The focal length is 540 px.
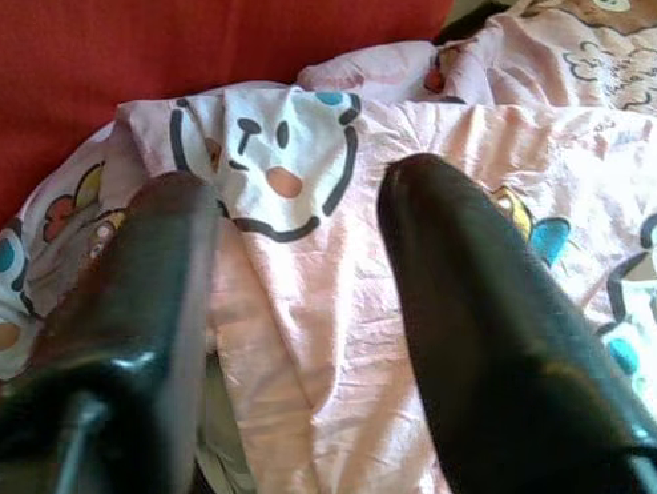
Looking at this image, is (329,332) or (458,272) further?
(329,332)

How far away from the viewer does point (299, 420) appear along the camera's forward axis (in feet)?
1.158

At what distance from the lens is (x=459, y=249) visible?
2.76 inches

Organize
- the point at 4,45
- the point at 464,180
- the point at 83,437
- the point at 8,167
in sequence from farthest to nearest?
the point at 8,167, the point at 4,45, the point at 464,180, the point at 83,437

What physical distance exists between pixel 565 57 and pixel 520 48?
0.054 metres

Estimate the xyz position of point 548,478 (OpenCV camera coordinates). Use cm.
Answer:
(2.9, 3.1, 7.1)

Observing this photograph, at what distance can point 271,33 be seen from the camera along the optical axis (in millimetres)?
504

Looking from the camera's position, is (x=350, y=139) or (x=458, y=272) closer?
(x=458, y=272)

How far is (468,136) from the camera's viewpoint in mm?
479

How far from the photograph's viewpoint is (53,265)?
0.422 metres

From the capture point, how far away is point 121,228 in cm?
7.7

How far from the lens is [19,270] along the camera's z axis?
405 mm

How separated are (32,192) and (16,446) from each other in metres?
0.448

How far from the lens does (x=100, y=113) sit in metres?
0.446

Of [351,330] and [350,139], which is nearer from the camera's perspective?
[351,330]

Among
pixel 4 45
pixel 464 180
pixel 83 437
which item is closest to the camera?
pixel 83 437

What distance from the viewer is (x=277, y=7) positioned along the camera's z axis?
475 millimetres

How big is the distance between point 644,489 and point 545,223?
1.276ft

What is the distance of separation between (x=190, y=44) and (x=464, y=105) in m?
0.256

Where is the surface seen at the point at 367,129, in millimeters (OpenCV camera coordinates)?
(32, -97, 445)

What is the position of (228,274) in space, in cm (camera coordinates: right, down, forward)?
(-7.1, 2.0, 37.3)

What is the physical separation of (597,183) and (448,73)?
0.226 m

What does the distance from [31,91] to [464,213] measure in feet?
1.267
